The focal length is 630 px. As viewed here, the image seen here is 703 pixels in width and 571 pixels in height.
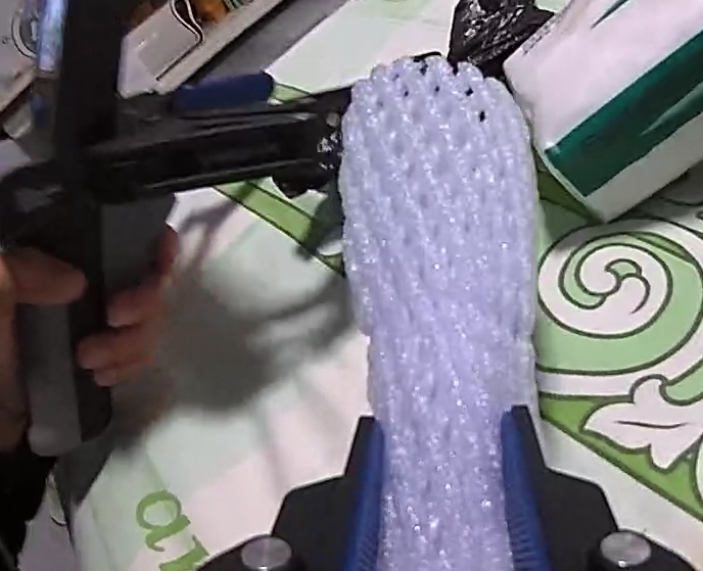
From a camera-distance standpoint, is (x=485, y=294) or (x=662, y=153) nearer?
(x=485, y=294)

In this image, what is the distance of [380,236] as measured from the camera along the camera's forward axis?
0.133 meters

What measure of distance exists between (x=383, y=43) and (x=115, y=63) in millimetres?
252

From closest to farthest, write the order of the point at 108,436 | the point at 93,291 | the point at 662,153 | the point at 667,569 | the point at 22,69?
the point at 667,569, the point at 662,153, the point at 93,291, the point at 108,436, the point at 22,69

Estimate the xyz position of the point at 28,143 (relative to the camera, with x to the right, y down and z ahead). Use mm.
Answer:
(-118, -50, 201)

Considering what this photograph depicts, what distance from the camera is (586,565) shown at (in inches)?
2.94

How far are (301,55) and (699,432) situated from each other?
0.405 m

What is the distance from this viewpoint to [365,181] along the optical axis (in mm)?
140

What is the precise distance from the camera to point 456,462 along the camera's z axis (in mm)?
109

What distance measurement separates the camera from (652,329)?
19.5 centimetres

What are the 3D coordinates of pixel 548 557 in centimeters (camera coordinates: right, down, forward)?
(2.6, 3.7, 7.7)

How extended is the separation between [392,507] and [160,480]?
181 millimetres

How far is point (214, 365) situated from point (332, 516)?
0.208 meters

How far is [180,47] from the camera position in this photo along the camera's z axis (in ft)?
7.073

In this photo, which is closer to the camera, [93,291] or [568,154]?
[568,154]

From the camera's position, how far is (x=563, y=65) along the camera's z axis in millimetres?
217

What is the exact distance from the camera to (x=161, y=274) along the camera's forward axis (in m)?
0.252
